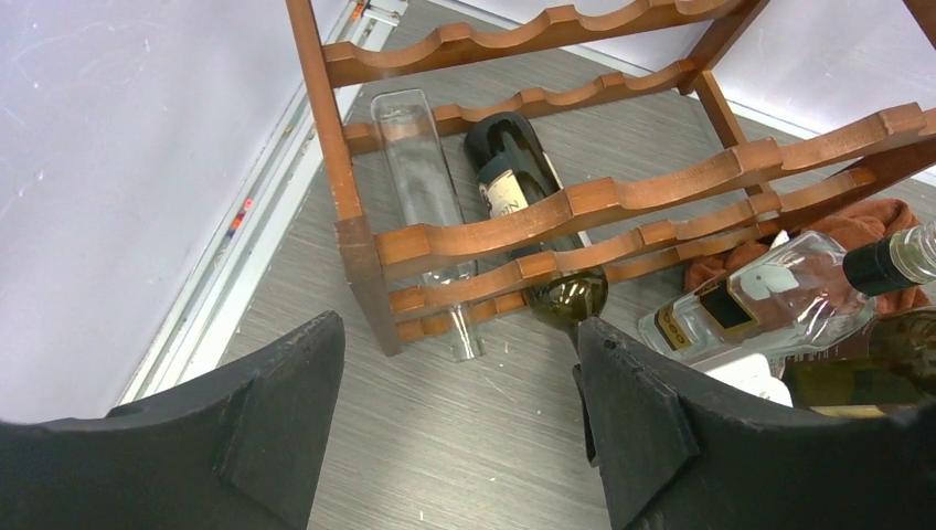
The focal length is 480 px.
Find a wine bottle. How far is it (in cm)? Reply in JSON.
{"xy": [782, 308], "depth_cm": 30.1}
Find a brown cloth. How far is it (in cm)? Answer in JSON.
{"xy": [869, 220], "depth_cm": 52.0}
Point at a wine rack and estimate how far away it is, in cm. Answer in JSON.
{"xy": [889, 140], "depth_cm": 26.8}
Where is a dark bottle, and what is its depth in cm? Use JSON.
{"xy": [518, 179], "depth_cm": 41.5}
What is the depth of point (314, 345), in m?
0.120
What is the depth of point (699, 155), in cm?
55.3
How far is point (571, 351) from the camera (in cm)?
47.0
